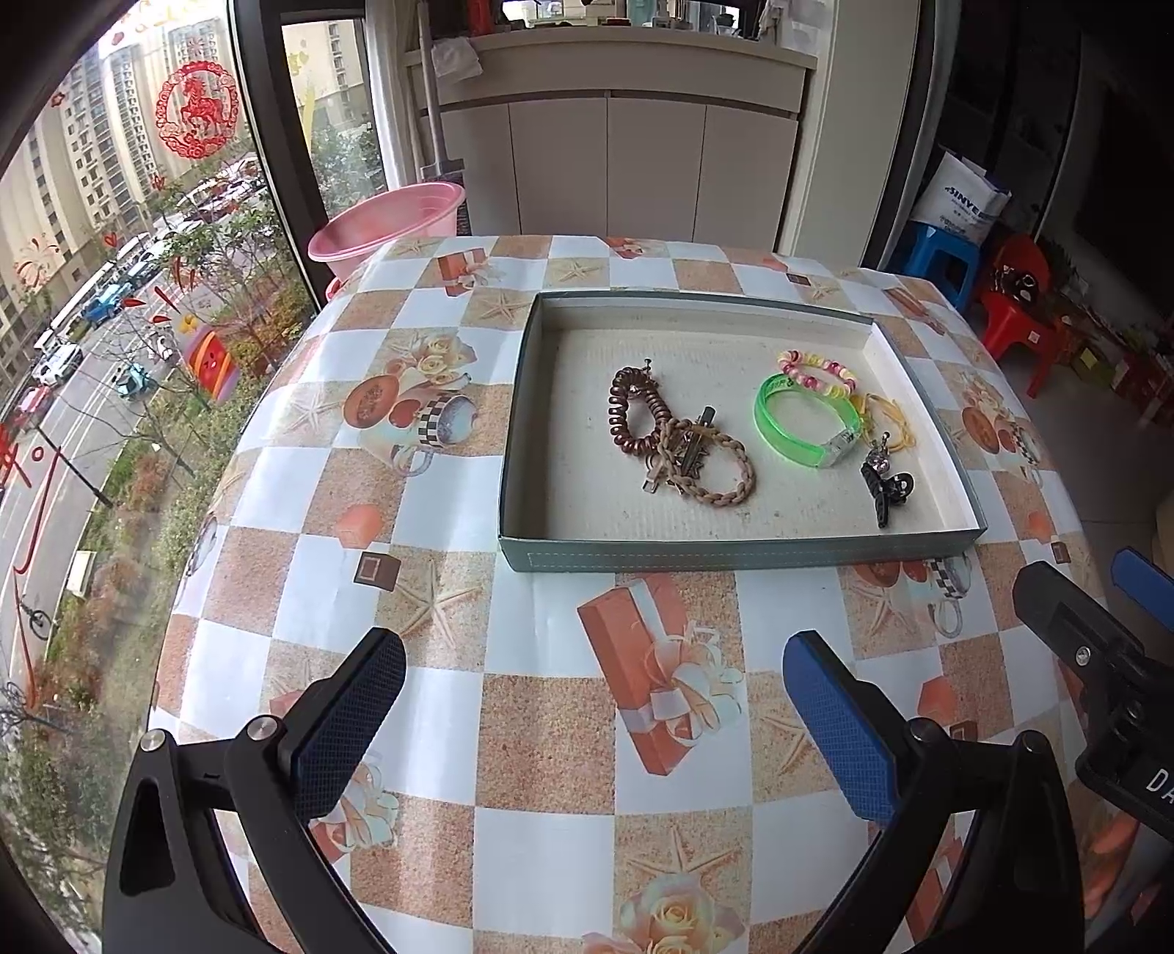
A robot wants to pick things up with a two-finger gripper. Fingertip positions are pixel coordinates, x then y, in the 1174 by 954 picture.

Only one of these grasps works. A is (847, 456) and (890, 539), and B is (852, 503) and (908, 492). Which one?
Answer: B

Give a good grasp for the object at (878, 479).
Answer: [[855, 498], [911, 505]]

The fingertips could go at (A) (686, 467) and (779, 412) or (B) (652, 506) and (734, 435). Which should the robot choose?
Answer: B

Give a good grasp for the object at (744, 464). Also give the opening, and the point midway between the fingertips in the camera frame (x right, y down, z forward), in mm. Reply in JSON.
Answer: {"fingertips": [[628, 498], [729, 427]], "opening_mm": 86, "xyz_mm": [54, -25, 262]}

